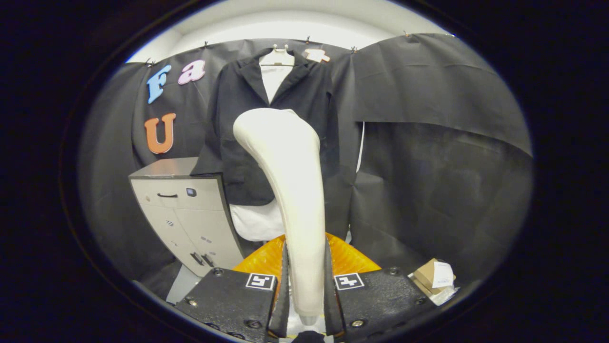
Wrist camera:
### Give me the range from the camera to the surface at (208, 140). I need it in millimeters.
464 mm or so.

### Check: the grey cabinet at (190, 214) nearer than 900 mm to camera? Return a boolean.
True

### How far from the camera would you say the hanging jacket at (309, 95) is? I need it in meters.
I'd estimate 0.457 m.

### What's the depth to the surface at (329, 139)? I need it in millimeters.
Depth: 548 mm.

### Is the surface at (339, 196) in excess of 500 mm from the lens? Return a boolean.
True

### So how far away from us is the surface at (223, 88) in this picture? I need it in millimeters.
Roughly 375 mm from the viewpoint.

